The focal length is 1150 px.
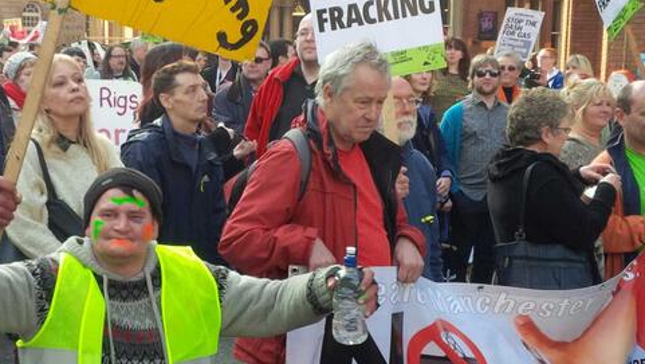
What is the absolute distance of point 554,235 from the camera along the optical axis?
4961 mm

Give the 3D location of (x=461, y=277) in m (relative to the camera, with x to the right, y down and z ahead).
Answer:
(1.05, 0.73, 8.91)

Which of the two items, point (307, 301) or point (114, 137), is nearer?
point (307, 301)

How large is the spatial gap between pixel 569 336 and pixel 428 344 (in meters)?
0.76

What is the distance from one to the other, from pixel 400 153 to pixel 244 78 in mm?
4899

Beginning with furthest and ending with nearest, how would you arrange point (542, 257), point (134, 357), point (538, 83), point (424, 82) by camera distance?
point (538, 83)
point (424, 82)
point (542, 257)
point (134, 357)

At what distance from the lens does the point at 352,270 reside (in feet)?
11.9

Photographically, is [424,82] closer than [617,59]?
Yes

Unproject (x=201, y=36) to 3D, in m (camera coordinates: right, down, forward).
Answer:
(-0.38, -0.46, 3.62)

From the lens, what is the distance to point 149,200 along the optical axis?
12.0 ft

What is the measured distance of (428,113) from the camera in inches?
312

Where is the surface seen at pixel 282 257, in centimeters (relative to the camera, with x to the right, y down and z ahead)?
(-14, 26, 403)

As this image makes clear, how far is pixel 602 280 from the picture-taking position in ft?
17.0

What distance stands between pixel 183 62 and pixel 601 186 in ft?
7.12

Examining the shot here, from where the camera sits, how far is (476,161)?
816 cm

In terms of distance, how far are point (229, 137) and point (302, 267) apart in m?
2.04

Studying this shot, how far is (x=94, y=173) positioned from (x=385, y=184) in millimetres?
1740

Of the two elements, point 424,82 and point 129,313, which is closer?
point 129,313

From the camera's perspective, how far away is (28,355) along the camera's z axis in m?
3.50

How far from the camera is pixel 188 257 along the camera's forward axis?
3.76 metres

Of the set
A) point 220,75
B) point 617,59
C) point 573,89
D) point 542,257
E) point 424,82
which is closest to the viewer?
point 542,257

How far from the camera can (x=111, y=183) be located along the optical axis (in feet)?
11.8

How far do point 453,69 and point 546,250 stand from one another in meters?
5.97
